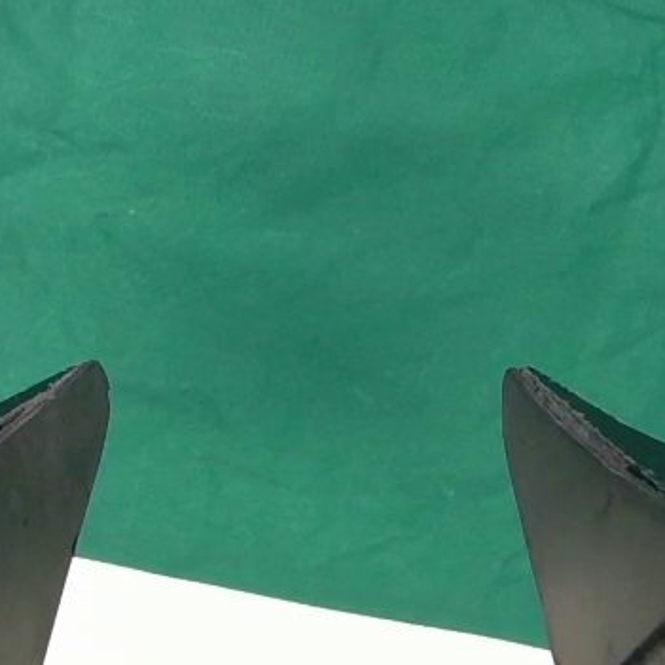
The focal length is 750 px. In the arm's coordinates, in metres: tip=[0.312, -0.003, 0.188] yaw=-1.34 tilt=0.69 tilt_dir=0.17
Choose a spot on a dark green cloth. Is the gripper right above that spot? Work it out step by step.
Dark green cloth: at (317, 129)
Spot straight below the gripper: (306, 254)
Offset right in the picture ≈ 0.005 m
Offset up in the picture ≈ 0.051 m
Picture right, in the arm's axes = (cos(yaw), sin(yaw)) = (cos(-1.34), sin(-1.34)) = (0.229, -0.973)
Picture up, in the arm's axes = (-sin(yaw), cos(yaw)) = (0.973, 0.229)
Move = offset right × picture right + offset up × picture up = 0.005 × (0.229, -0.973) + 0.051 × (0.973, 0.229) = (0.051, 0.007) m
New position = tip + move = (0.312, -0.003) + (0.051, 0.007) = (0.363, 0.004) m
Distance to move = √(0.051² + 0.007²) = 0.051 m
Lined up (within 0.02 m)? 0.051 ≥ 0.02, so no
